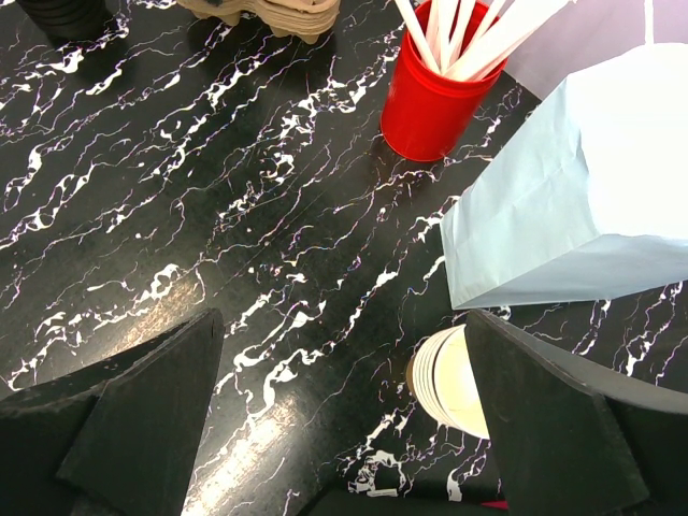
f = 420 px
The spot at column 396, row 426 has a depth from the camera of 17.9 in.
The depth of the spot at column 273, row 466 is 17.1 in.
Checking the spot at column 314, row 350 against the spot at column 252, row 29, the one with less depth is the spot at column 314, row 350.
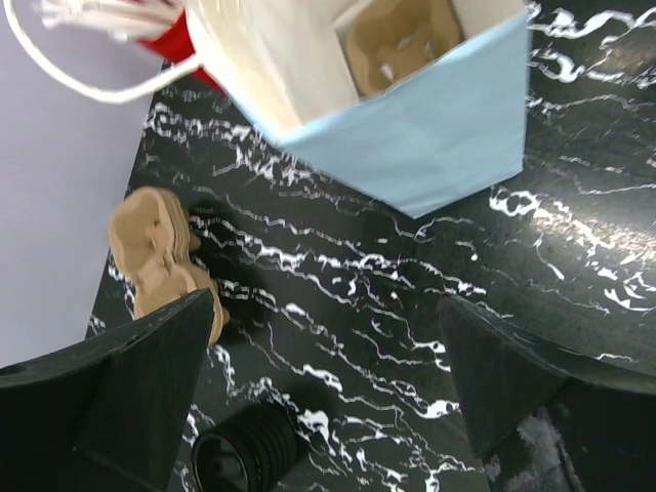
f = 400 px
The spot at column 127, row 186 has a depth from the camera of 23.9 in.
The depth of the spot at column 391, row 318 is 16.8 in.
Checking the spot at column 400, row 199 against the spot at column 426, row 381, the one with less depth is the spot at column 400, row 199.
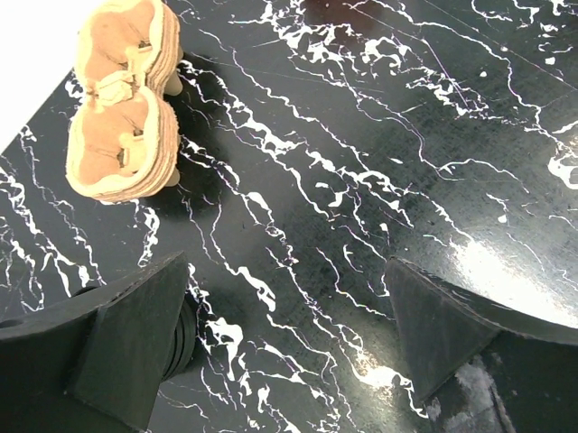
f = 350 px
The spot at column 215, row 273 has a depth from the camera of 13.6 in.
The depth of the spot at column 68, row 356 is 2.8 in.
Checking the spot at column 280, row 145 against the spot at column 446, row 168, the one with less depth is the spot at column 446, row 168.
